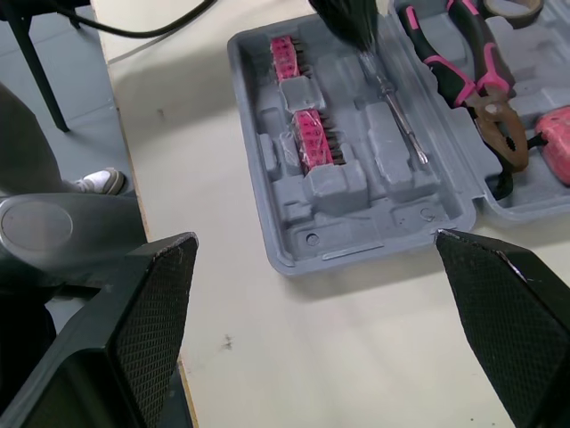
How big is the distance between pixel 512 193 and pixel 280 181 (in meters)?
0.139

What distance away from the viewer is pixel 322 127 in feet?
0.765

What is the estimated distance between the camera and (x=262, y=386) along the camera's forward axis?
19.3 centimetres

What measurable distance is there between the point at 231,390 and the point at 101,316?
15.7cm

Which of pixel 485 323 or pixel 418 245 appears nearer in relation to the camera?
pixel 485 323

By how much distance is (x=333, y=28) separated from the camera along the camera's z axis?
7.95 inches

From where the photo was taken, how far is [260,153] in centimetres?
23.5

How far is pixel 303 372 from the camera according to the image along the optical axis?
0.193 metres

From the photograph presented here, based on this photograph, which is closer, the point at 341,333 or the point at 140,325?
the point at 140,325

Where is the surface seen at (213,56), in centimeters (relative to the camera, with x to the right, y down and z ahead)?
(-6.2, -13.7, 30.0)

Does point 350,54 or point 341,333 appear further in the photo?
point 350,54

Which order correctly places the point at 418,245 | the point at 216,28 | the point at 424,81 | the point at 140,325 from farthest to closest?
the point at 216,28 > the point at 424,81 > the point at 418,245 > the point at 140,325

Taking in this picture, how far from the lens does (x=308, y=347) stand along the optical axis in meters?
0.197

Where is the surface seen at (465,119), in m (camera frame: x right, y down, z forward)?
(0.116, -0.061, 0.222)

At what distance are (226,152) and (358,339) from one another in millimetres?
156

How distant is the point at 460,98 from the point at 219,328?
8.40 inches

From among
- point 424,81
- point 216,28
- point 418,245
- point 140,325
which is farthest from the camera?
point 216,28

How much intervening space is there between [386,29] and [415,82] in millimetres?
53

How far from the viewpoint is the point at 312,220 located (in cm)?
21.4

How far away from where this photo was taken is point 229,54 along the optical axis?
0.271m

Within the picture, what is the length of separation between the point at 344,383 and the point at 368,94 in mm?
188

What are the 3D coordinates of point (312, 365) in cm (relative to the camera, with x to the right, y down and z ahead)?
(1.5, 8.3, 19.3)

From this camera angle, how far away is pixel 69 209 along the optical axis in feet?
1.164
